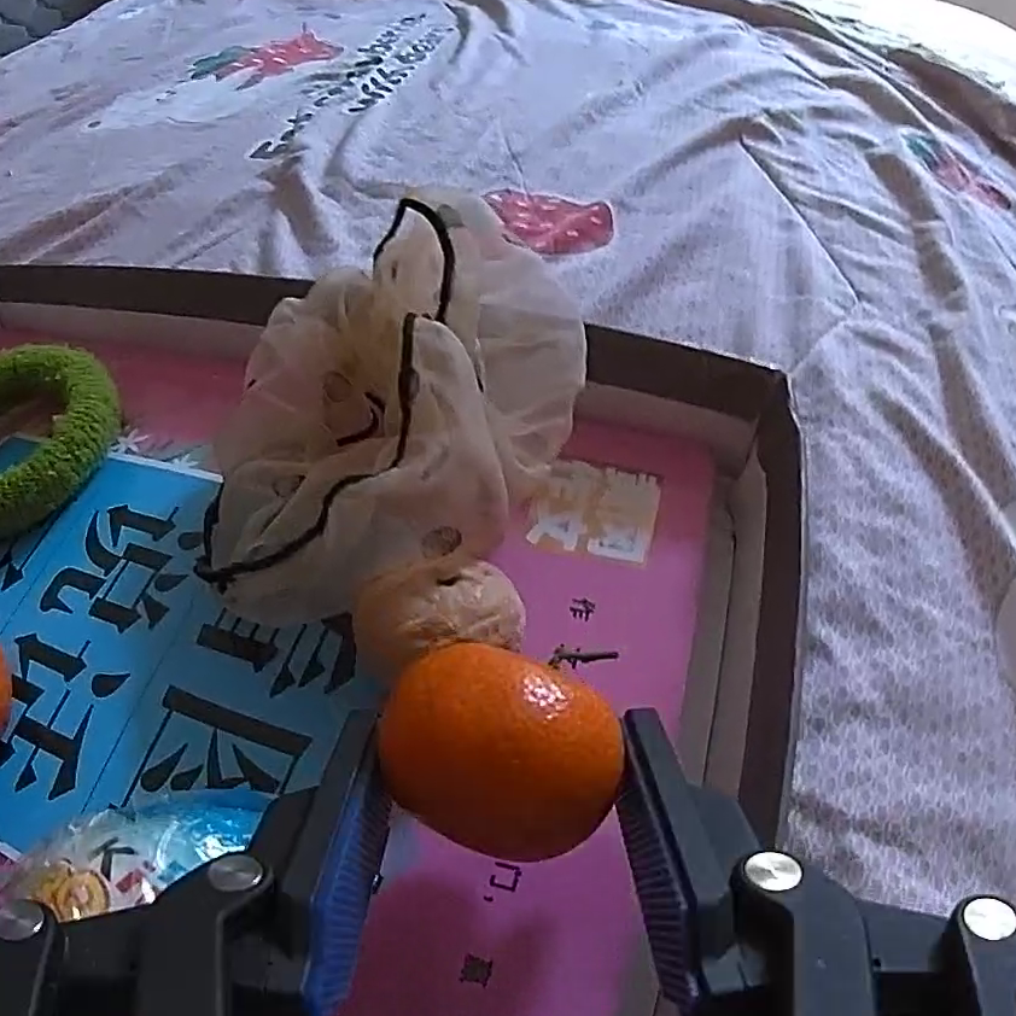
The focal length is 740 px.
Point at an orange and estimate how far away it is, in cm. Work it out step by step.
Position in the image: (497, 751)
Edge pixels: (385, 707), (614, 799)
Apparent span = √((614 - 385)² + (799 - 707)²) = 247 px
Physical span ≈ 3.6 cm
Distance = focal length · physical span / apparent span = 740 · 3.6 / 247 = 10.8 cm
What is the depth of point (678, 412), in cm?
19.8
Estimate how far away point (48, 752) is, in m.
0.14
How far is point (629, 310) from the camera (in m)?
0.25
